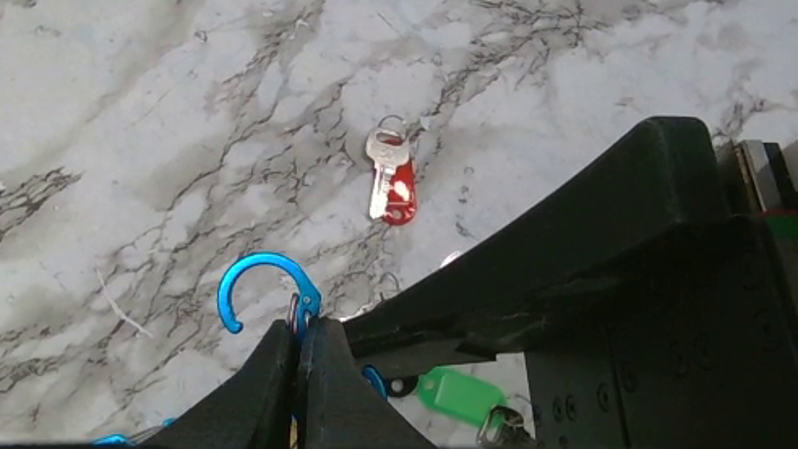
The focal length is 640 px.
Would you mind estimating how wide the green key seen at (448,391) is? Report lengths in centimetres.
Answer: 2.2cm
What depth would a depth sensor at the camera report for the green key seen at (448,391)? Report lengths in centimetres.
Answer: 31.8cm
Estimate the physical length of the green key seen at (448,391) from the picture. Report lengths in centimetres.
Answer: 3.9cm
